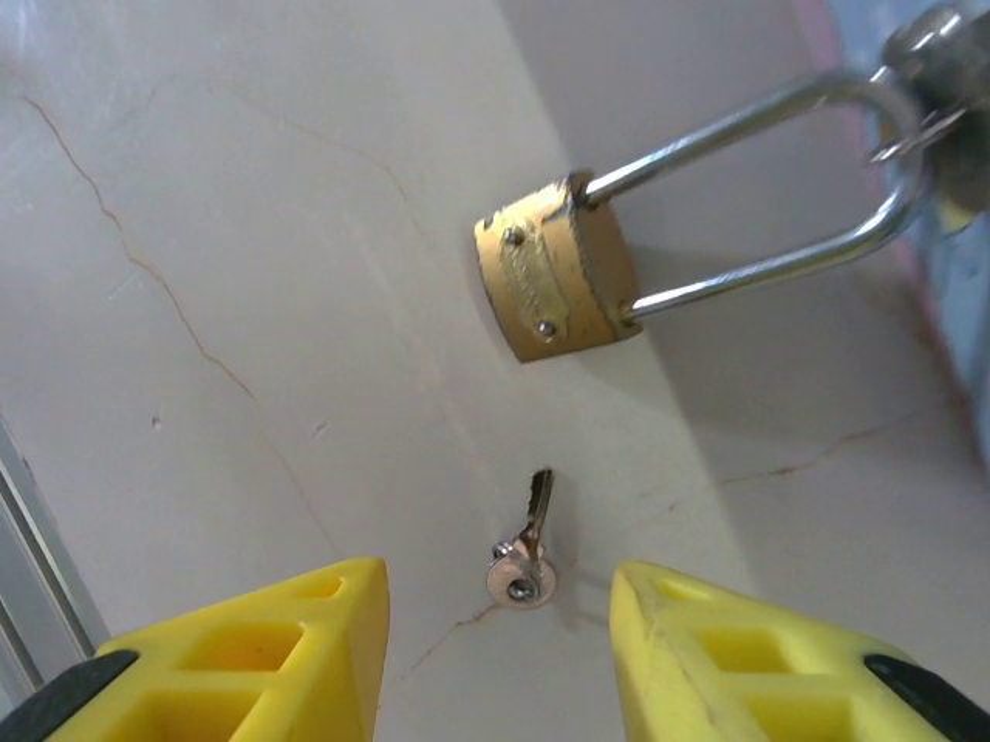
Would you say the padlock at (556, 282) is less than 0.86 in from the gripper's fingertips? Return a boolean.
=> false
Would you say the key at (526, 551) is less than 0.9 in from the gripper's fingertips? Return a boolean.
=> false
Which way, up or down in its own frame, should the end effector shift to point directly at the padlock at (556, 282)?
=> up
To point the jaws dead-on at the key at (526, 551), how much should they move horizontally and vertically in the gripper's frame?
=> right by 0.2 in, down by 1.1 in
